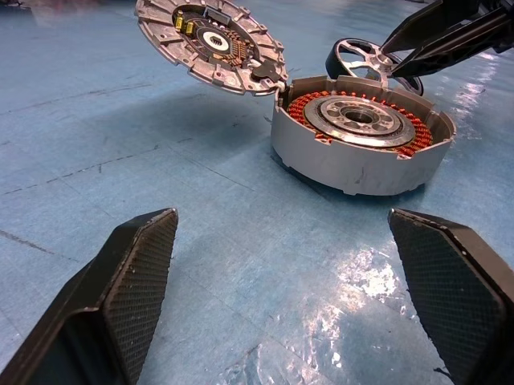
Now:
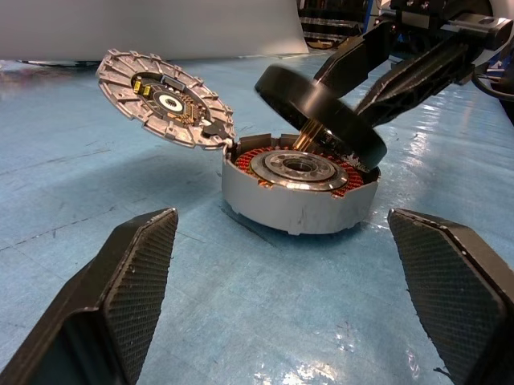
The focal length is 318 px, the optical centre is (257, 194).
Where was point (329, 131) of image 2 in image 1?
moved
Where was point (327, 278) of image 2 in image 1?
[386, 240]
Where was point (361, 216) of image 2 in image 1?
[426, 177]
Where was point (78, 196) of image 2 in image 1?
[121, 131]
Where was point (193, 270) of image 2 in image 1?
[243, 219]
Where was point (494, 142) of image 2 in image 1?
out of view
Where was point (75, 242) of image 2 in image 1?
[121, 179]
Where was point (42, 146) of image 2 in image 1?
[82, 76]
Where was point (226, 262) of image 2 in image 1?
[278, 213]
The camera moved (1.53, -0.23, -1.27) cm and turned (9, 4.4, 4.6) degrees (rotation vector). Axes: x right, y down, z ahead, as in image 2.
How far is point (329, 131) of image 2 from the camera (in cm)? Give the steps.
Match in image 1: it moved, so can't triangulate
Estimated depth: about 14.9 cm
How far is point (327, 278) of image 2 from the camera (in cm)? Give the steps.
Match in image 1: (386, 240)
Lens distortion: small
Without the rotation = (386, 240) rotated by (-9, -4.4, -4.6) degrees = (367, 281)
Parallax in x = 367 - 327 = 40 px
Pixels from centre = 367 - 257 = 110 px
Depth = (focal length * move right - pixels from centre * move ahead) / parallax = (318 * 1.53 - 110 * (-1.27)) / 40 = (486.54 - (-139.7)) / 40 = 626.24 / 40 = 15.7 cm
